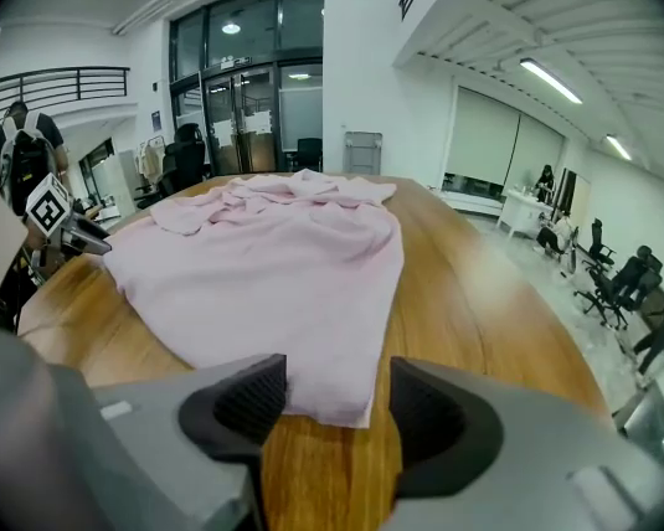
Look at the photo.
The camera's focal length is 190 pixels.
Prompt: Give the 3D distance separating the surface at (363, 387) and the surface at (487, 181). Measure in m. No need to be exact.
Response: 5.10 metres.

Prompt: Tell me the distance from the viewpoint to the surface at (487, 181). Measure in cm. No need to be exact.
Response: 328 centimetres.

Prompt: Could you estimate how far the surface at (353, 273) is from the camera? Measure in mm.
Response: 209 millimetres.

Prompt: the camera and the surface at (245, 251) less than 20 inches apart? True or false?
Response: True.

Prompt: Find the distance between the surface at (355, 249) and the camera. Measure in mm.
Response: 236 millimetres.

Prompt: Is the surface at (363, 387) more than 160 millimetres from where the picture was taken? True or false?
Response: False.

